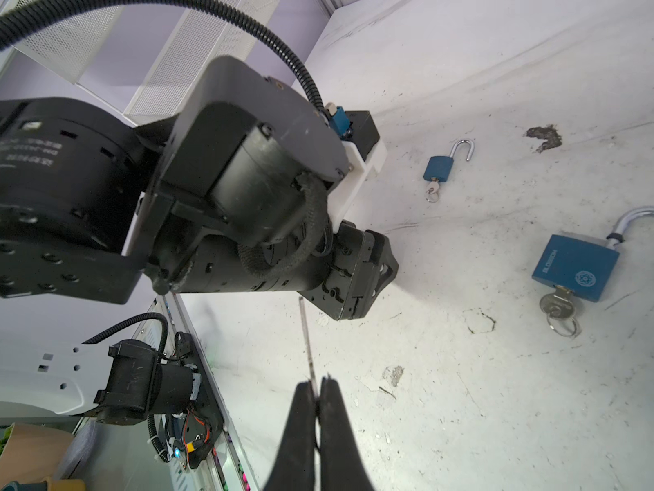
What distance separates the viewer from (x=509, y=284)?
0.235 metres

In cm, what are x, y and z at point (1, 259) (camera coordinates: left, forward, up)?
(11.6, 9.3, -0.5)

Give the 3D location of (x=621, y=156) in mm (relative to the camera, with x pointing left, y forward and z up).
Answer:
(-226, 222, 65)

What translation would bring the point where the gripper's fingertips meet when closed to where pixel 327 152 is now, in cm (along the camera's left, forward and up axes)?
(-0.5, 2.6, 8.6)

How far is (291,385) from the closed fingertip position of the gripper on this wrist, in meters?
0.257

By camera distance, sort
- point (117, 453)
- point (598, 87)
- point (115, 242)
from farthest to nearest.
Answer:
point (117, 453), point (598, 87), point (115, 242)

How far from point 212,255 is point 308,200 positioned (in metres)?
0.065

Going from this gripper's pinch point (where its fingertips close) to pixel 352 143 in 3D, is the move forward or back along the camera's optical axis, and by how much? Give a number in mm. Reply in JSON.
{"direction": "forward", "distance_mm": 111}

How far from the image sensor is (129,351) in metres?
0.339

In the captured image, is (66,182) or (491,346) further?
(491,346)

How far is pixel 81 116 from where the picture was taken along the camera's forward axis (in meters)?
0.109

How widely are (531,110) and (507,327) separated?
7.78 inches

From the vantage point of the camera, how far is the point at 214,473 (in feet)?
1.147

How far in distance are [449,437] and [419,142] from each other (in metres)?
0.286

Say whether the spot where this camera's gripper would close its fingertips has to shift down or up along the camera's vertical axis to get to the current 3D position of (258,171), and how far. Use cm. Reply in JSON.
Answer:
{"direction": "up", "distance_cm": 7.4}

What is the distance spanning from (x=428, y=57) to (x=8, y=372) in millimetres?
581

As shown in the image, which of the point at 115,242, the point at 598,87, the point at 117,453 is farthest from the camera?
the point at 117,453

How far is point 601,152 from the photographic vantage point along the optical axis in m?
0.230

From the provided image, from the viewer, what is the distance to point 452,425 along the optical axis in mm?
223

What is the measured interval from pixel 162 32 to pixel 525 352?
2.209 feet

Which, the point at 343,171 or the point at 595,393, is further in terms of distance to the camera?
the point at 595,393

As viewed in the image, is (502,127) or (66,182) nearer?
(66,182)

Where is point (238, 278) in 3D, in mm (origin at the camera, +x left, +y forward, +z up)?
(52, 158, -17)

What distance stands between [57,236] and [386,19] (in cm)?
57.5

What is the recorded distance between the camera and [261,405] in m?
0.343

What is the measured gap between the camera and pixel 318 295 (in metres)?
0.219

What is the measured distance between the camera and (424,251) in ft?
0.945
